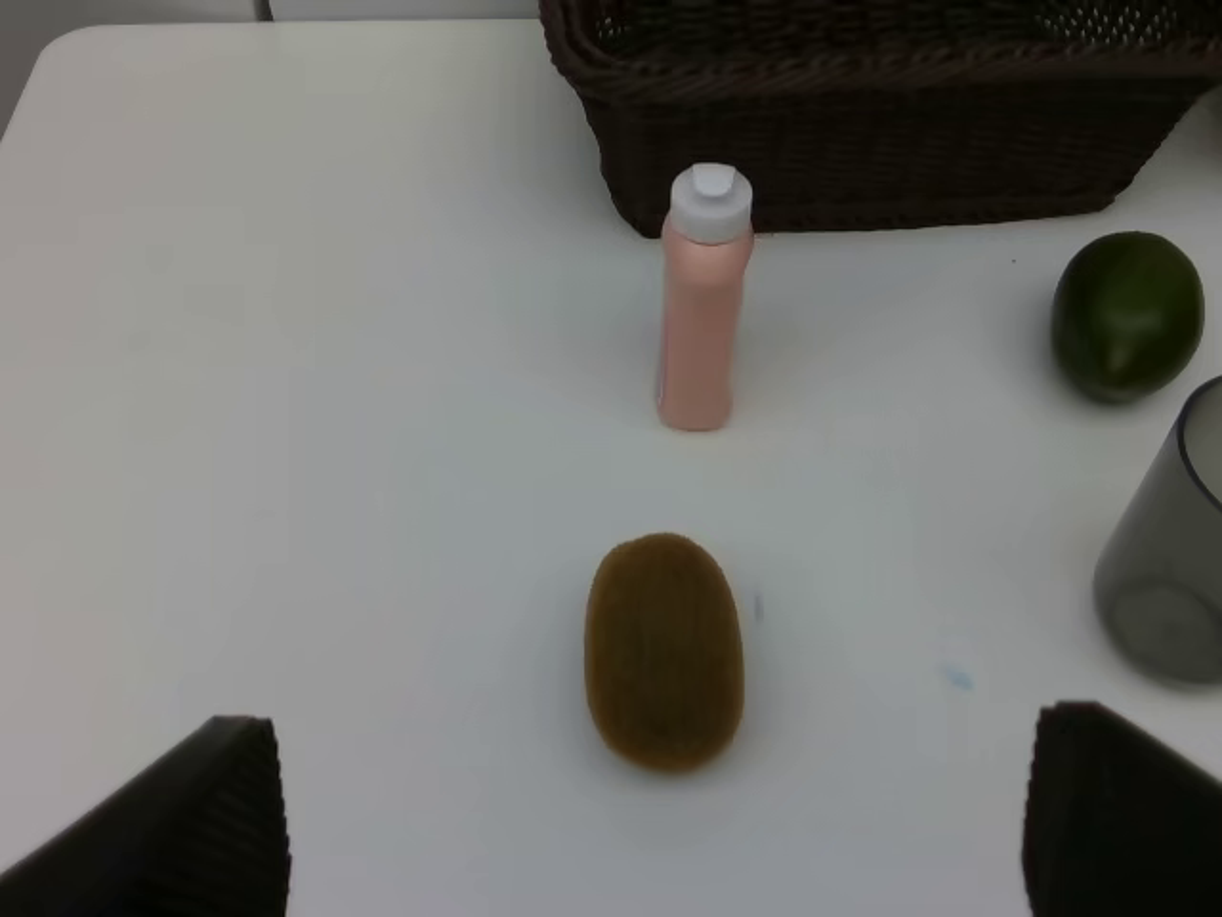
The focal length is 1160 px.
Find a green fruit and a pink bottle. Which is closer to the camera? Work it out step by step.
Green fruit: pixel (1131, 300), depth: about 44.4 cm
Pink bottle: pixel (707, 234), depth: about 38.7 cm
Comparison: 38.7 < 44.4
Closer: pink bottle
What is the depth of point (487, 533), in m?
0.44
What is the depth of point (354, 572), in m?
0.43
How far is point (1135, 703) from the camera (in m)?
0.40
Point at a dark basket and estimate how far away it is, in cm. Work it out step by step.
Location: (867, 113)
Edges: (589, 118), (1177, 118)
Span in pixels = 1177 - 589 = 588 px
Real span: about 24.5 cm
Depth = focal length * real span / span in pixels = 1160 * 24.5 / 588 = 48.3 cm
